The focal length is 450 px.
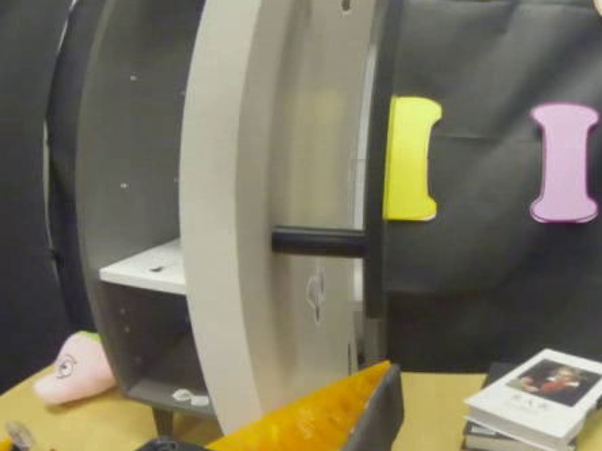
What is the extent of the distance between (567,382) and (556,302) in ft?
1.105

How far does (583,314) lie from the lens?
2.763ft

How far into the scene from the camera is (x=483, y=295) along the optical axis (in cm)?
91.8

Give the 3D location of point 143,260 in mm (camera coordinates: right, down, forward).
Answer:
(-225, 53, 578)

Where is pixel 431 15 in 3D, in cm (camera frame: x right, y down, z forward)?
(25.6, -54.7, 86.8)

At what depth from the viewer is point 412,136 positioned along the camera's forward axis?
918mm

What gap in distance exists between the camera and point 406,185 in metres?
0.931

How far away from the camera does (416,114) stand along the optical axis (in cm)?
91.1

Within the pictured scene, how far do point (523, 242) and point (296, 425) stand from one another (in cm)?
89.9

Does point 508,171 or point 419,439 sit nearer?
point 419,439

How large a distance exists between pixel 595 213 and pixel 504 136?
293 mm

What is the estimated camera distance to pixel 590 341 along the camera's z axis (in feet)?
2.774

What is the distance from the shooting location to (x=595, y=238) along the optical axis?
0.808m

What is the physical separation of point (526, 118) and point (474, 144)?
0.451ft

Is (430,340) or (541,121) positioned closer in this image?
(541,121)

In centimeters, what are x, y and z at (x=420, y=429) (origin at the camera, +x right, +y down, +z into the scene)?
(16.9, 40.4, 66.8)

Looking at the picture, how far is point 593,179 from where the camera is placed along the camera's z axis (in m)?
0.794

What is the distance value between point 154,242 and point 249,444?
1.933 ft

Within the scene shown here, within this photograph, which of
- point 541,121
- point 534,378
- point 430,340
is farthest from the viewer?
point 430,340

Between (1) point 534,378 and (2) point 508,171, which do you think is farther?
(2) point 508,171

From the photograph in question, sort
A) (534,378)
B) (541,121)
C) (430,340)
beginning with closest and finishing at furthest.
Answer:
(534,378)
(541,121)
(430,340)

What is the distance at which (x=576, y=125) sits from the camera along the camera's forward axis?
2.584 feet

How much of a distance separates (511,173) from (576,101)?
24.7cm
